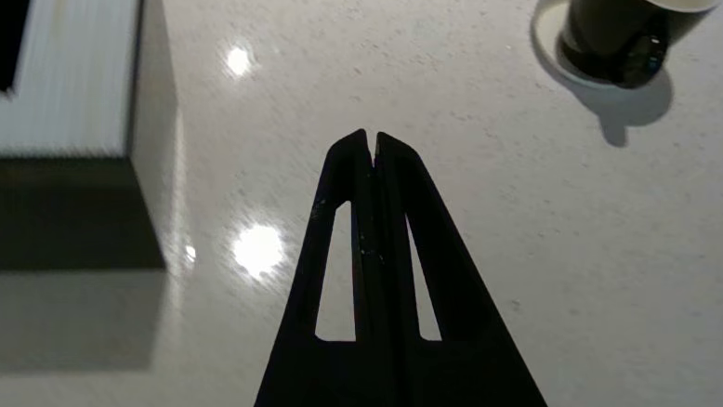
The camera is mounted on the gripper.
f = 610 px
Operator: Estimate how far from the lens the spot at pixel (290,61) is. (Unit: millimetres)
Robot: 460
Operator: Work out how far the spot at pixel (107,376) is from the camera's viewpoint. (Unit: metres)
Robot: 0.348
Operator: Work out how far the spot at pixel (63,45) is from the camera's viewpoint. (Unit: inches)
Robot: 10.3
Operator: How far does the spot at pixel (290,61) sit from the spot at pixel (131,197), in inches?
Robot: 8.6
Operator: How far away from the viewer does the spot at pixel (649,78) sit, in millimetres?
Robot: 471
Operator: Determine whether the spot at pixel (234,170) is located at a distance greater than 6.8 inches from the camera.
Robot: Yes
